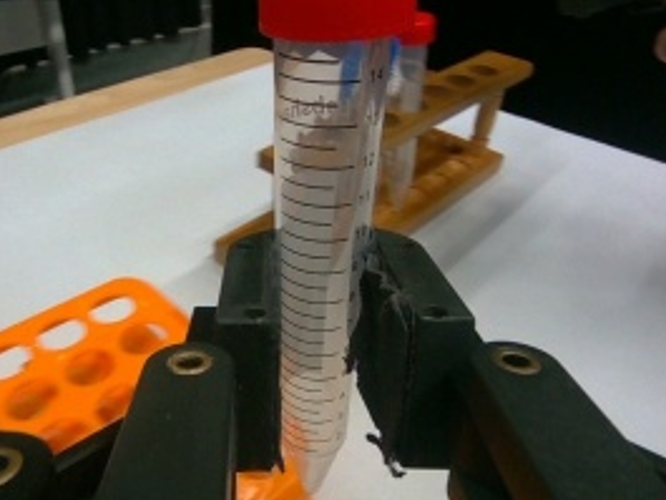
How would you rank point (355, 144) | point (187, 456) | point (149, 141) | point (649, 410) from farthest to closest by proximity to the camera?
point (149, 141) → point (649, 410) → point (355, 144) → point (187, 456)

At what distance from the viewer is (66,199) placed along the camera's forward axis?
354 millimetres

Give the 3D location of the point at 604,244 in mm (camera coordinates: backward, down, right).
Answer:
(-384, -3, 178)

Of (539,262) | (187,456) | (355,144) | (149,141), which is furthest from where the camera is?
(149,141)

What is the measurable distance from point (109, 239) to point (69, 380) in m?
0.157

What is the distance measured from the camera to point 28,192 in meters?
0.355

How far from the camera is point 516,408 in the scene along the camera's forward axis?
0.066m

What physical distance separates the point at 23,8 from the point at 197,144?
1541 mm

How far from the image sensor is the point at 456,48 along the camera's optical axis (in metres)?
1.057

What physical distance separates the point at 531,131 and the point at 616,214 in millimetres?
135

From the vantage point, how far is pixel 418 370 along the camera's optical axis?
3.13 inches

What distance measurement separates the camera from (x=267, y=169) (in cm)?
25.7

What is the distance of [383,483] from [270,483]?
2.94 inches

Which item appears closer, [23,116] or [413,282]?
[413,282]

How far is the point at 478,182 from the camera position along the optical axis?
0.426 meters

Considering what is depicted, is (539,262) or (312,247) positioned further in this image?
(539,262)

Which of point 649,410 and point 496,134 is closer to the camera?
point 649,410

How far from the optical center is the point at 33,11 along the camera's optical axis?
1.593 metres

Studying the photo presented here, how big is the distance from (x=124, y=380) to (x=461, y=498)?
0.145 meters

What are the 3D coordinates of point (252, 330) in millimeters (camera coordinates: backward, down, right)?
(-77, 11, -12)

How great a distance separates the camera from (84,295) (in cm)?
21.8

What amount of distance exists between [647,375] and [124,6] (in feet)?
8.119

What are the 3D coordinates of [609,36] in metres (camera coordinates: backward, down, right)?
(-0.866, -0.317, 0.406)
